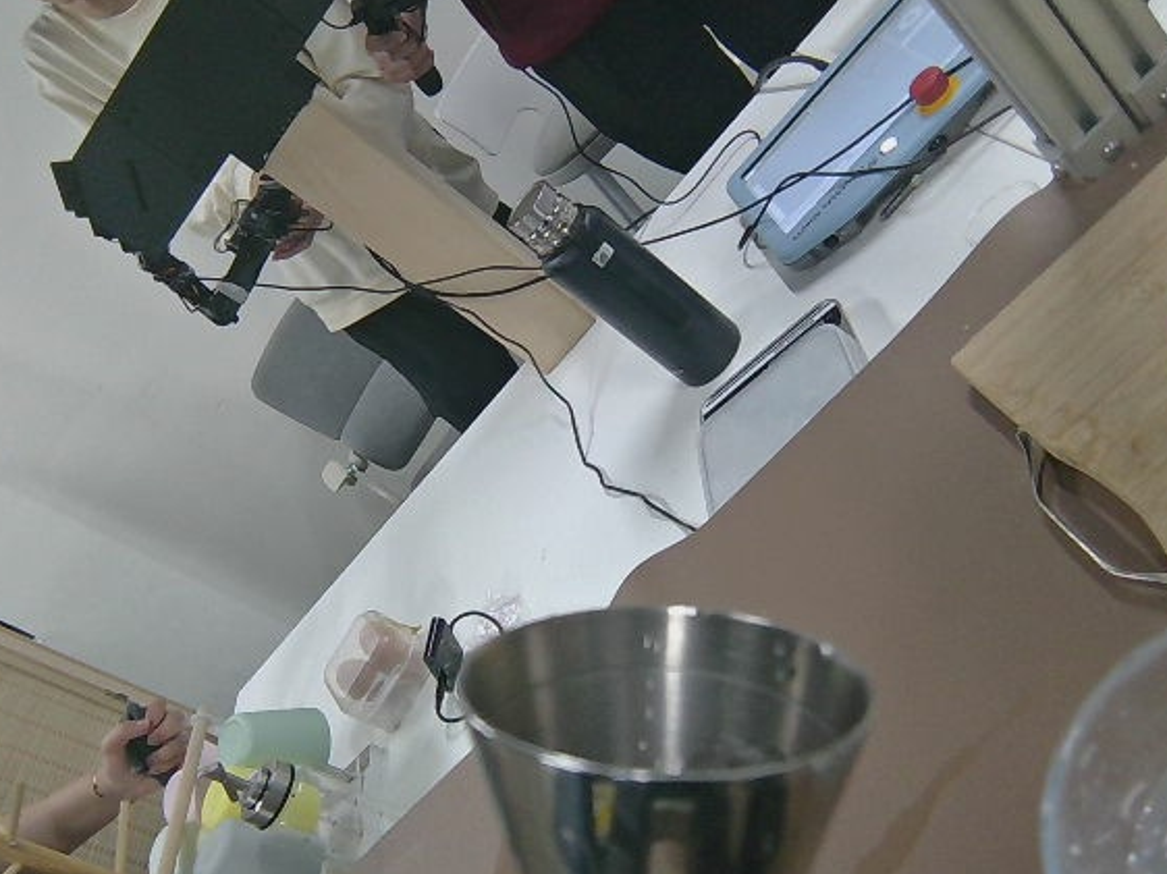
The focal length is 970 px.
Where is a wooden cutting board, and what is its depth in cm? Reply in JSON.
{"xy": [1076, 362], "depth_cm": 40.3}
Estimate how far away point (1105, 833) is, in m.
0.14
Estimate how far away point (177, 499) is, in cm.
257.9
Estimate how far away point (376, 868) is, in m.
0.67
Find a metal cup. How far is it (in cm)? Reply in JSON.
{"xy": [694, 804], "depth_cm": 17.2}
